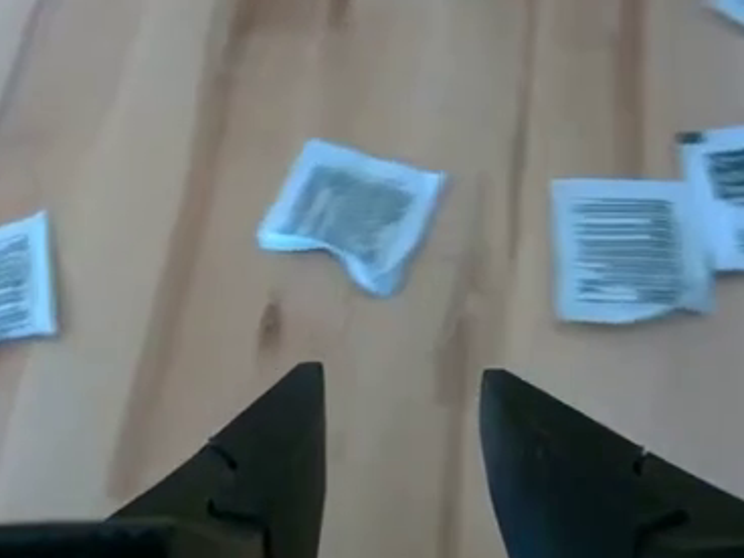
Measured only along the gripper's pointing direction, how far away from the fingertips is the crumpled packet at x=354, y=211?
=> Approximately 14.6 cm
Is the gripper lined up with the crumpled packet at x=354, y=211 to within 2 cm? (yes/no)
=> Yes
